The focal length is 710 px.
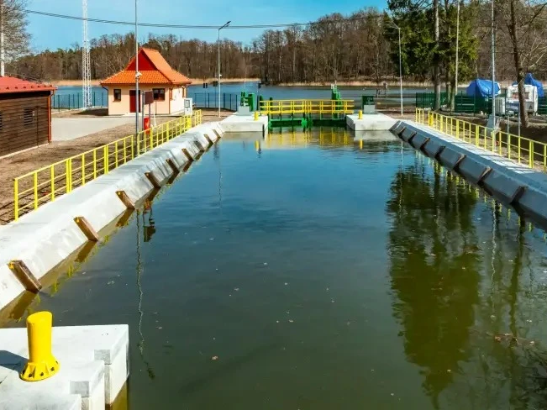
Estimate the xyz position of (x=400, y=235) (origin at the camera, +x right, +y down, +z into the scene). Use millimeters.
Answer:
(3269, 790, 18290)

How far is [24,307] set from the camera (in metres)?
13.0

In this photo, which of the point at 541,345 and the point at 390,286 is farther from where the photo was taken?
the point at 390,286

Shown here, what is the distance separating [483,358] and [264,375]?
3219 mm

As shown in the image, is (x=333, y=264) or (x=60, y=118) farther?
(x=60, y=118)

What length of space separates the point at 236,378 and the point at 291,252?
279 inches

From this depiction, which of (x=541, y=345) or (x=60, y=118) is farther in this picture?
(x=60, y=118)

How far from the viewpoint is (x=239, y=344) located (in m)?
10.8

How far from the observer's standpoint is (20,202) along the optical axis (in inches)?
791

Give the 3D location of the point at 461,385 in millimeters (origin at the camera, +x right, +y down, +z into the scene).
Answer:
(2493, 2387, 9388)

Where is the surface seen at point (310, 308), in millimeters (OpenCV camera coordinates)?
(651, 1825, 12514)

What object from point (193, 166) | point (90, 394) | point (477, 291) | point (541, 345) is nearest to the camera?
point (90, 394)

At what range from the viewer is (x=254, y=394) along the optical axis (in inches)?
359

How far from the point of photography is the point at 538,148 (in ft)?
113

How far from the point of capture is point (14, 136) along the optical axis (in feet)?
107

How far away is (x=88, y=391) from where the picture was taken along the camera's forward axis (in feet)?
26.1

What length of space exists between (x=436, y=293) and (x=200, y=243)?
642 centimetres

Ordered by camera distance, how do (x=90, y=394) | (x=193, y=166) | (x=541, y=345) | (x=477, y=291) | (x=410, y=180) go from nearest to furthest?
1. (x=90, y=394)
2. (x=541, y=345)
3. (x=477, y=291)
4. (x=410, y=180)
5. (x=193, y=166)

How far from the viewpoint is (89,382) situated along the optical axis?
7.97 metres

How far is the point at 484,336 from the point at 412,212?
34.2 ft

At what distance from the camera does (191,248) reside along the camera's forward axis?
1708 centimetres

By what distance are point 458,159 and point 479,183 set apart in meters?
4.83

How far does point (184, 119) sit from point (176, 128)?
1.89 metres
